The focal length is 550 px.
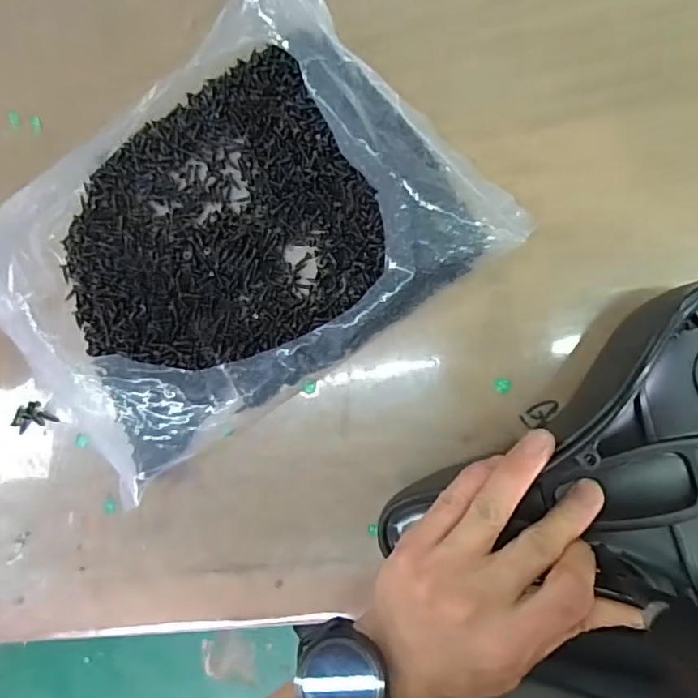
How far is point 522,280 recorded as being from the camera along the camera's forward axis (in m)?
0.329

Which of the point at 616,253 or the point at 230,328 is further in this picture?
the point at 230,328

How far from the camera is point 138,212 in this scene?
37.7 centimetres

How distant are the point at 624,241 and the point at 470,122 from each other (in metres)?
0.118

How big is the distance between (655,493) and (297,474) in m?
0.211

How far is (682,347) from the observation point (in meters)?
0.268

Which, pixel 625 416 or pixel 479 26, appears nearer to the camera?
pixel 625 416

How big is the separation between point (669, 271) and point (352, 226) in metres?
0.191

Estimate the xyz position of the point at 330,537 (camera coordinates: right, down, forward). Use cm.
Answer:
(-1.2, 12.5, 36.2)

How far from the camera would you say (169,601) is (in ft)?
1.243

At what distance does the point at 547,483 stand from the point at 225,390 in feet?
0.672

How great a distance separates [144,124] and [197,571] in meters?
0.304

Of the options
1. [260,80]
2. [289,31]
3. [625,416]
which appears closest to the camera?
[625,416]

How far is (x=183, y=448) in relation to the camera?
0.367 m

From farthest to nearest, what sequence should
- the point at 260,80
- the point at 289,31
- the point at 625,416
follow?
the point at 260,80 → the point at 289,31 → the point at 625,416

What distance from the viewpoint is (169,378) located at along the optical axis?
0.350 metres

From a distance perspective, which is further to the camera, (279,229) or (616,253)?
(279,229)

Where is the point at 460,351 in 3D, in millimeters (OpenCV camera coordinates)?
(69, 2, 337)

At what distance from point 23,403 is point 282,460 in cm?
19.3

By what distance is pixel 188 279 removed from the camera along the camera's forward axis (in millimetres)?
363

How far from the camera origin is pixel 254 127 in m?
0.354

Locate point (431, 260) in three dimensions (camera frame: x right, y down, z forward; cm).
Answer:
(4.9, -5.2, 32.0)

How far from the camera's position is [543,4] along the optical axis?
324mm
